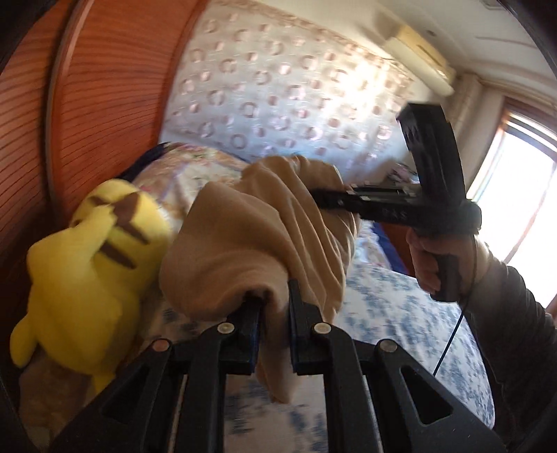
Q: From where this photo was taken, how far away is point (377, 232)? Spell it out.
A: One hundred twenty-nine centimetres
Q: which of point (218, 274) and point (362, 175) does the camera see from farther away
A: Point (362, 175)
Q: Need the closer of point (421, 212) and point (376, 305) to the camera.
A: Point (421, 212)
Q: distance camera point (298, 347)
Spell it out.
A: Seven centimetres
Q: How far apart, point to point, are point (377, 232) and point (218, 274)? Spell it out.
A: One hundred thirty-seven centimetres
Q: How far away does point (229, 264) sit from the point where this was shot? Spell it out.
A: Ten centimetres
